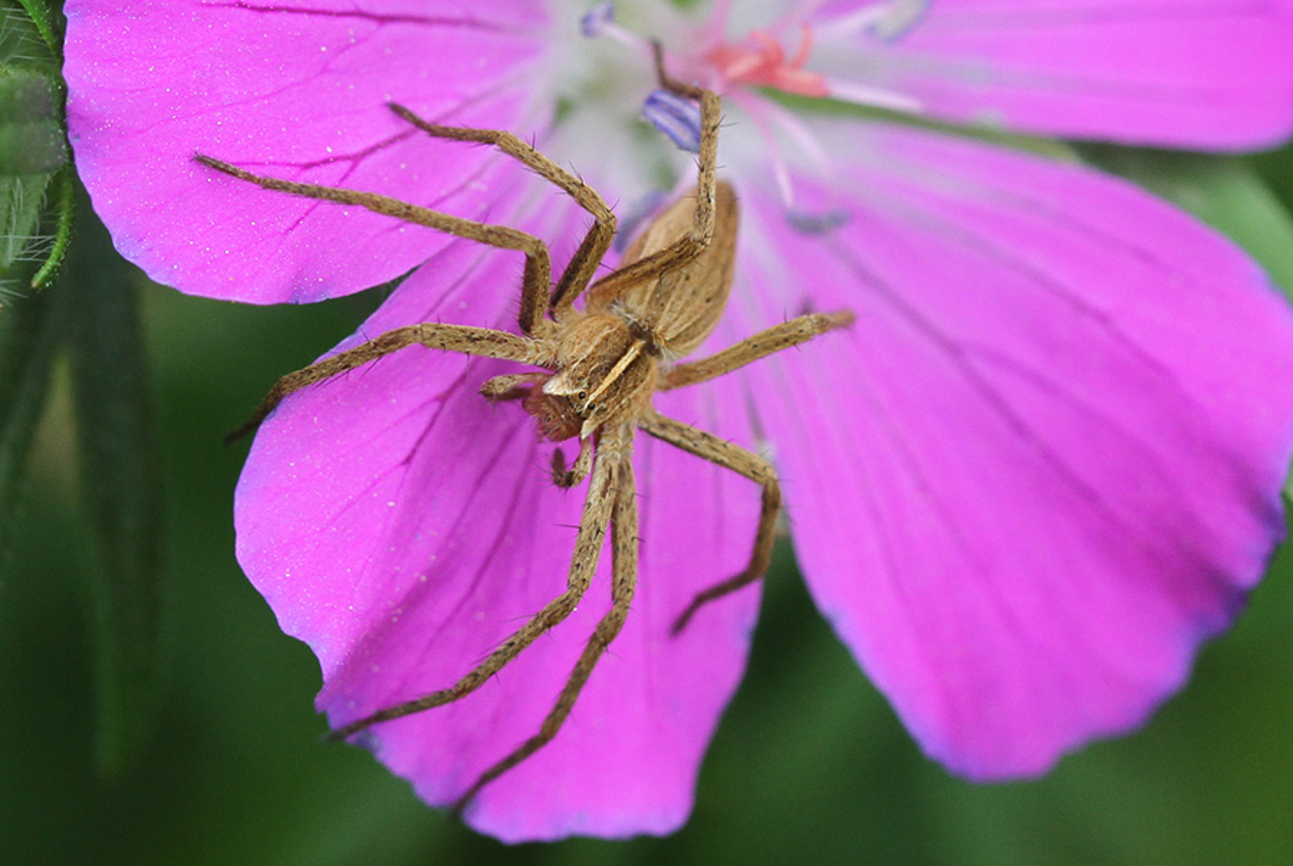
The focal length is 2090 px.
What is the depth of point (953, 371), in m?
0.079
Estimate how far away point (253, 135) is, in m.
0.062
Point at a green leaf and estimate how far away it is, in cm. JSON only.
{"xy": [115, 486], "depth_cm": 6.6}
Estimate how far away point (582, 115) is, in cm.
7.8
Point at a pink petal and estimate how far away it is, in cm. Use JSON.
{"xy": [483, 555], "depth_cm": 7.0}
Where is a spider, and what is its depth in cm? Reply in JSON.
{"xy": [586, 378], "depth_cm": 7.4}
